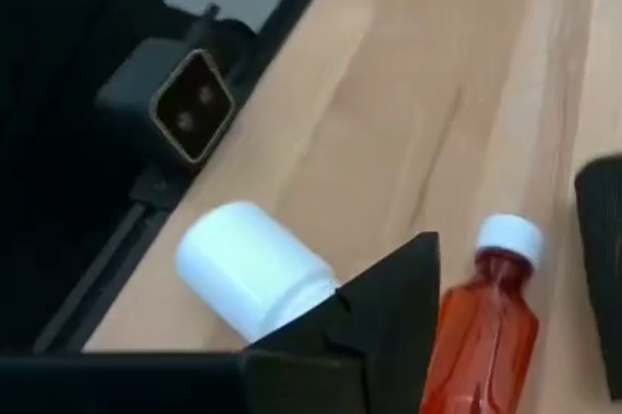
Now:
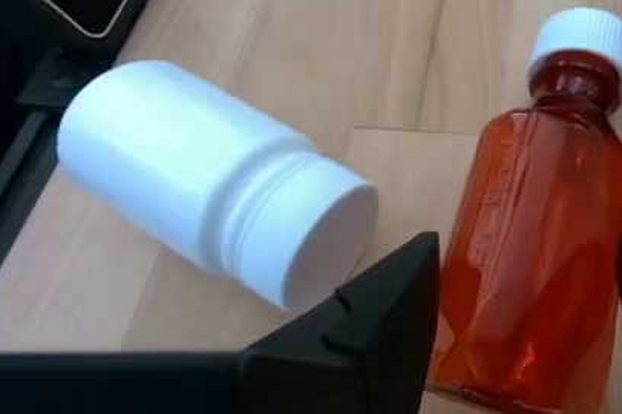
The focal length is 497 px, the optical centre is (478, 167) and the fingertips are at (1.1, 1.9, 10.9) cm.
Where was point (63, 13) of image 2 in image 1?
[180, 148]
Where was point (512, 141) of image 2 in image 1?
[458, 305]
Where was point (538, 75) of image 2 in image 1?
[480, 257]
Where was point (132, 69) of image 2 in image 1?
[233, 211]
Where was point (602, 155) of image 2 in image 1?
[514, 316]
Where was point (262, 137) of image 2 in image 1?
[306, 268]
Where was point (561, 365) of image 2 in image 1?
out of view
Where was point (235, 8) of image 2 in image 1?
[289, 146]
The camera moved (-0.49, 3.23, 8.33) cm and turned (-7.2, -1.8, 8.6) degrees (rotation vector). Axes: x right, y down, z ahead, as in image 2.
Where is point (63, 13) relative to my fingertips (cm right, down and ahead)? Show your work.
Same point in image 1: (180, 148)
Lens distortion: small
Without the rotation = (180, 148) rotated by (7.2, 1.8, -8.6) degrees = (195, 129)
Disparity in x = 195 - 63 = 132 px
Pixels from centre = 195 - 478 = -283 px
Depth = (focal length * move right - pixels from centre * move ahead) / disparity = (497 * (-0.49) - (-283) * 8.33) / 132 = (-243.53 - (-2357.39)) / 132 = 2113.86 / 132 = 16.0 cm
Right of the camera: about -13.5 cm
Down from the camera: about -5.1 cm
From the fingertips = (right, down, depth) - fingertips = (-13.5, -5.1, 16.0) - (1.1, 1.9, 10.9) = (-14.6, -7.0, 5.1) cm
Between the fingers? no
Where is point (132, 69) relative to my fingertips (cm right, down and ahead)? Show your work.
Same point in image 1: (233, 211)
Lens distortion: small
Without the rotation = (233, 211) rotated by (7.2, 1.8, -8.6) degrees = (258, 183)
Disparity in x = 258 - 132 = 126 px
Pixels from centre = 258 - 478 = -220 px
Depth = (focal length * move right - pixels from centre * move ahead) / disparity = (497 * (-0.49) - (-220) * 8.33) / 126 = (-243.53 - (-1832.6)) / 126 = 1589.07 / 126 = 12.6 cm
Right of the camera = (x - centre x) * depth / focal length = (132 - 478) * 12.6 / 497 = -8.8 cm
Down from the camera = (y - centre y) * depth / focal length = (69 - 167) * 12.6 / 497 = -2.5 cm
From the fingertips = (right, down, depth) - fingertips = (-8.8, -2.5, 12.6) - (1.1, 1.9, 10.9) = (-9.9, -4.4, 1.7) cm
Between the fingers? no
